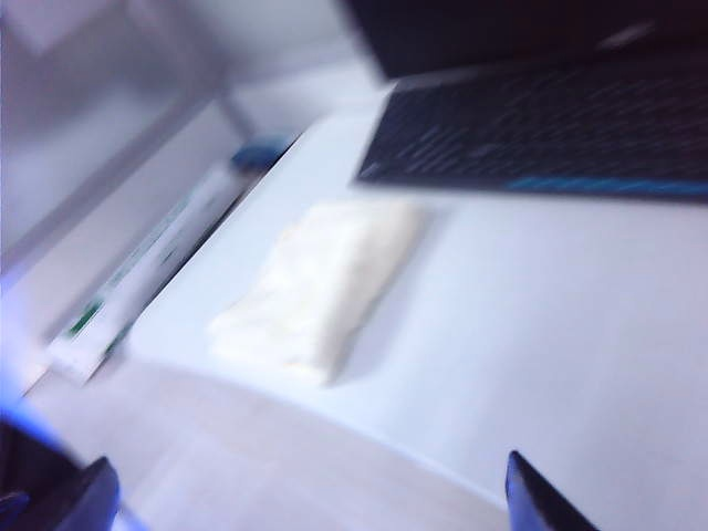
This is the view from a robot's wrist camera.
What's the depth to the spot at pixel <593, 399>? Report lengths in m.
About 0.308 m.

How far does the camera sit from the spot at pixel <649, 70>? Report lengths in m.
About 0.433 m.

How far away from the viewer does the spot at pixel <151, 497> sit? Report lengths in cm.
About 50.3 cm.

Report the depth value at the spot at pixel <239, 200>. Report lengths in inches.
About 34.3 in.

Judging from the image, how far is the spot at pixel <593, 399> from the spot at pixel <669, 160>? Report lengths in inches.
About 7.9 in.

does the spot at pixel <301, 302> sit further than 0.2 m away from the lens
Yes.

